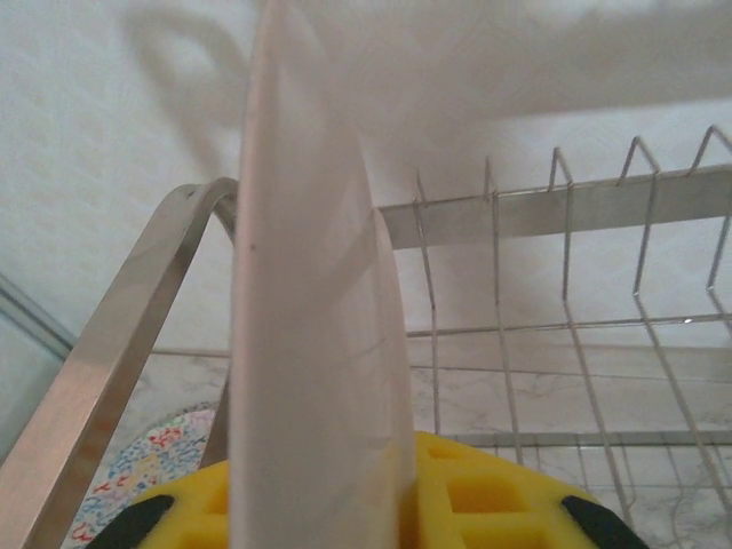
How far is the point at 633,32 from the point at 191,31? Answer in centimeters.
Roughly 26.4 cm in a straight line.
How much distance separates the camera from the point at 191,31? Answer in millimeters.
The camera is 289 mm from the point at 191,31.
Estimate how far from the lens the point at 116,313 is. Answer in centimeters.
Roughly 13.7 cm.
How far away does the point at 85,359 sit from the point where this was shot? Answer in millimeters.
127 mm, roughly.
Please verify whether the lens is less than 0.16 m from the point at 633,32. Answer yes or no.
no
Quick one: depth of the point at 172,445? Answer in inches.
The camera is 21.8 in from the point at 172,445.
